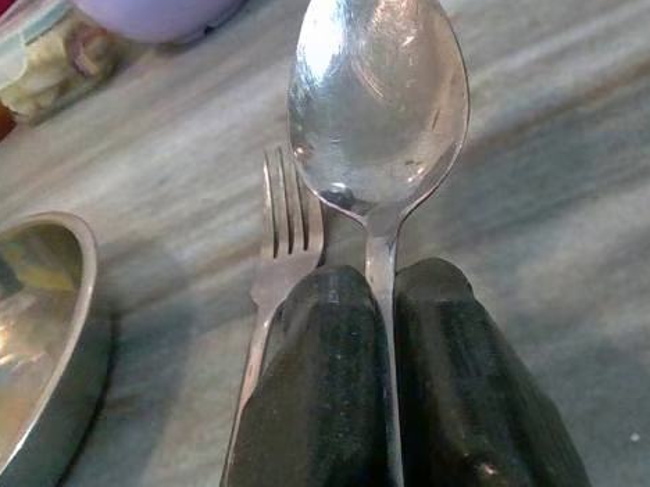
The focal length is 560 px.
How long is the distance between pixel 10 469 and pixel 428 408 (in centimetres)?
11.0

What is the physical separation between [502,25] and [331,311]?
153 millimetres

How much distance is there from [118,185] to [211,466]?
17.0 centimetres

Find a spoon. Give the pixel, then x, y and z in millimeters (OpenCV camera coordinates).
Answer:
(378, 78), at (11, -36, 122)

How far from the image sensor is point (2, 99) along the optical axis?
0.40 metres

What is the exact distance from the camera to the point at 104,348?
0.17 metres

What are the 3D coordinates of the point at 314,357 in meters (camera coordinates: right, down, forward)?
(-0.001, 0.014, 0.068)

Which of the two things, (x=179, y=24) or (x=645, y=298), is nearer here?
(x=645, y=298)

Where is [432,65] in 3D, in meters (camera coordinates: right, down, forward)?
(0.023, -0.038, 0.120)

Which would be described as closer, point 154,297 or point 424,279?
point 424,279

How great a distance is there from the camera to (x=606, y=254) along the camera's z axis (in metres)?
0.12

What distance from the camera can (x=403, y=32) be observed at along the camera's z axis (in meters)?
0.12

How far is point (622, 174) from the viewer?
127 millimetres

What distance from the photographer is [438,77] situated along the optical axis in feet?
0.39

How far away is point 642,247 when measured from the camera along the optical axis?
11.3cm

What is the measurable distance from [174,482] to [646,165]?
0.13m

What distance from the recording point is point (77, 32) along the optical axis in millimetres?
382

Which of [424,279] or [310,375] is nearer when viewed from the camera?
[310,375]
